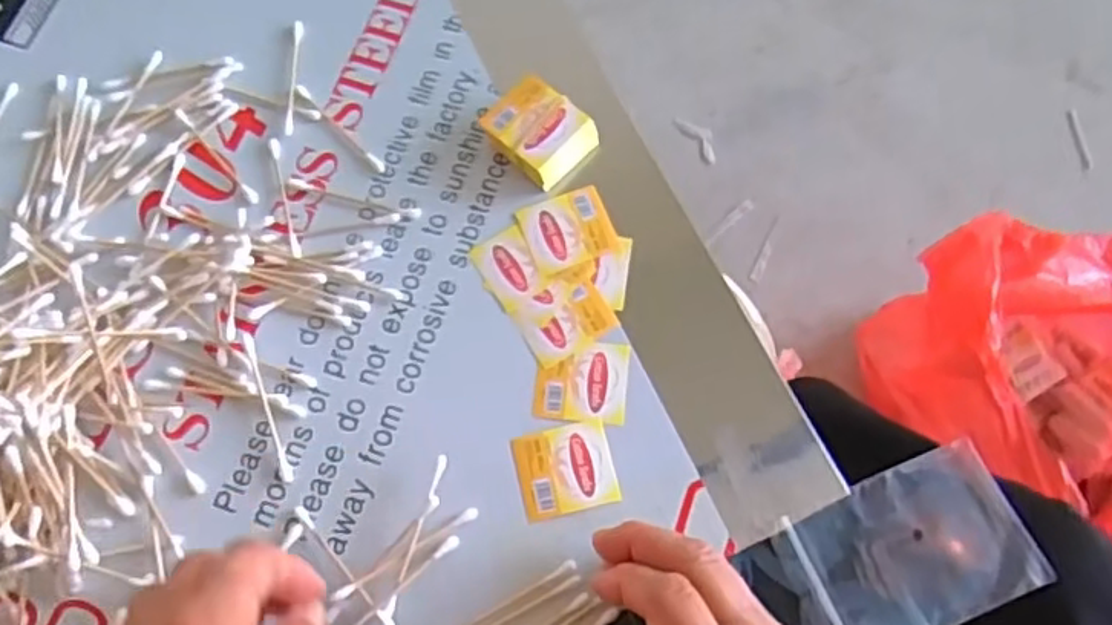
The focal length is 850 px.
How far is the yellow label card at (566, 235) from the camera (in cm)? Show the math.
Opposite edges: (527, 247), (608, 213)
Real span: about 4.4 cm
Apparent span = sqrt((608 - 527)^2 + (247 - 213)^2) = 88 px
Depth = focal length * real span / apparent span = 850 * 4.4 / 88 = 42.5 cm
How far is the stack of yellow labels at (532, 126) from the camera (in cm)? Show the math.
Opposite edges: (503, 94), (579, 166)
Real span: about 5.4 cm
Apparent span = sqrt((579 - 503)^2 + (166 - 94)^2) = 105 px
Depth = focal length * real span / apparent span = 850 * 5.4 / 105 = 43.7 cm
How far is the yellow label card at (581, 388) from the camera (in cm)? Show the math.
Opposite edges: (535, 384), (628, 384)
Real span: about 4.4 cm
Apparent span = 628 - 535 = 93 px
Depth = focal length * real span / apparent span = 850 * 4.4 / 93 = 40.2 cm
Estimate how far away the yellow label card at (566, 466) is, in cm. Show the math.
Opposite edges: (518, 481), (612, 458)
Real span: about 4.5 cm
Apparent span = sqrt((612 - 518)^2 + (481 - 458)^2) = 97 px
Depth = focal length * real span / apparent span = 850 * 4.5 / 97 = 39.4 cm
